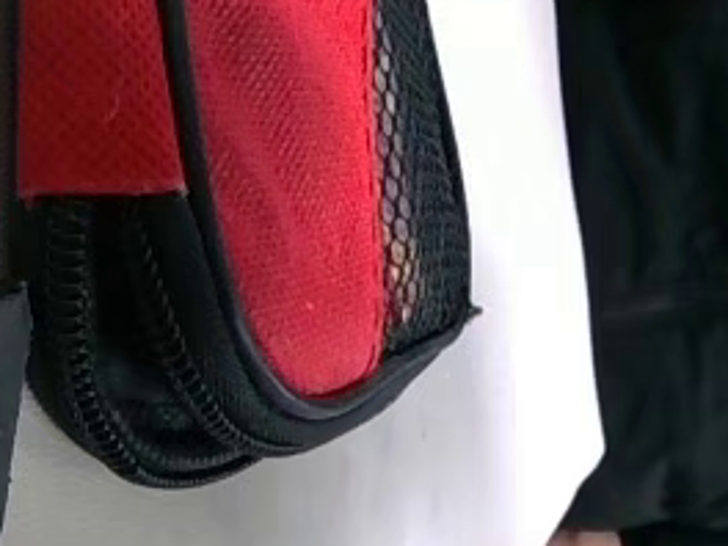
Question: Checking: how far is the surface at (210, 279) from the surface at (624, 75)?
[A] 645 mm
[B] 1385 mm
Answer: [A] 645 mm

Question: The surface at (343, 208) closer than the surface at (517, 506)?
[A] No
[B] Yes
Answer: [B] Yes

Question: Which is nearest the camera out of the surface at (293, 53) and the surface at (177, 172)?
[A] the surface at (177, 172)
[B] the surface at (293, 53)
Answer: [A] the surface at (177, 172)

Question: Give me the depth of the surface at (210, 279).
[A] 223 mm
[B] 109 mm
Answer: [B] 109 mm

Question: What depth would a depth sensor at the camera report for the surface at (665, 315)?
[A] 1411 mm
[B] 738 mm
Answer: [B] 738 mm

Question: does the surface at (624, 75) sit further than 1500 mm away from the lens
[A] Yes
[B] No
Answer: [B] No

